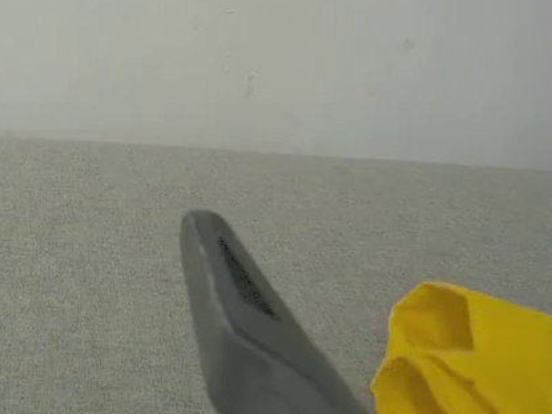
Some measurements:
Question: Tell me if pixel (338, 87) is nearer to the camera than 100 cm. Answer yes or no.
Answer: yes

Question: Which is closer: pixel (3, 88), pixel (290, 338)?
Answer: pixel (290, 338)

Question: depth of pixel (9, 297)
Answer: about 26.8 cm

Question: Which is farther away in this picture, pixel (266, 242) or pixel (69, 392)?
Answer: pixel (266, 242)

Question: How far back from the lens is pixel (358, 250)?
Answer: about 36.1 cm

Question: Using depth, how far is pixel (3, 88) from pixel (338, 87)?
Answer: about 29.4 cm

